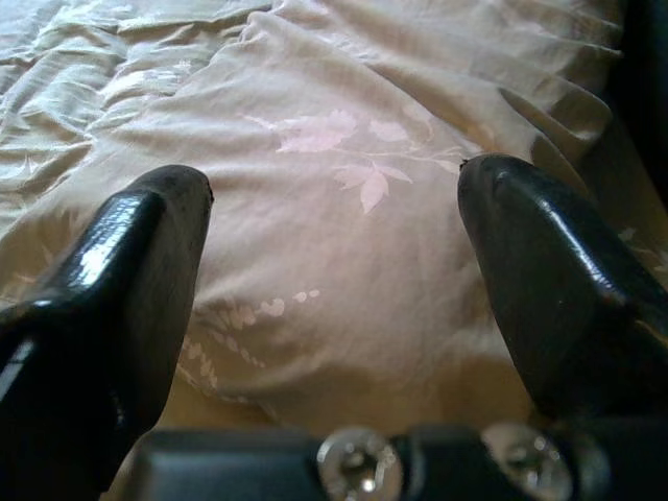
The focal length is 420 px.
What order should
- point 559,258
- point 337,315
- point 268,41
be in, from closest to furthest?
point 559,258
point 337,315
point 268,41

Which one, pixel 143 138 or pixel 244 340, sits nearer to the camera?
pixel 244 340

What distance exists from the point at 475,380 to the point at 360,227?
9.8 centimetres

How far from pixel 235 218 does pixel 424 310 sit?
0.128 metres

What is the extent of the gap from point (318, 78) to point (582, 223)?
12.04 inches

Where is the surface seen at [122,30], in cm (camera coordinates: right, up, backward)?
(-30.9, 32.6, -62.6)

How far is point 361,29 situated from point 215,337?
28.5 cm

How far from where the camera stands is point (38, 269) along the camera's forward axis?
32.3 centimetres

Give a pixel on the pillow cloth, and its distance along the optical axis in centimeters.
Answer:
(334, 261), 22.7 centimeters

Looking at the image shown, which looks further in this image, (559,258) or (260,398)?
(260,398)

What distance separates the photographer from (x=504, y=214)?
78 mm

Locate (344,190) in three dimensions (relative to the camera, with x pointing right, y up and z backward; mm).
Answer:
(9, 35, -256)

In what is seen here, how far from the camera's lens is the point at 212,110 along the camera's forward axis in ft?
1.103

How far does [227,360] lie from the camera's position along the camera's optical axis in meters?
0.243

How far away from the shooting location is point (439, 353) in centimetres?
19.9

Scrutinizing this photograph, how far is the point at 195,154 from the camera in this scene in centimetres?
30.4

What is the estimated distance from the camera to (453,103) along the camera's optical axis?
27.0 centimetres

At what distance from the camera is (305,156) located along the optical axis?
0.285 metres
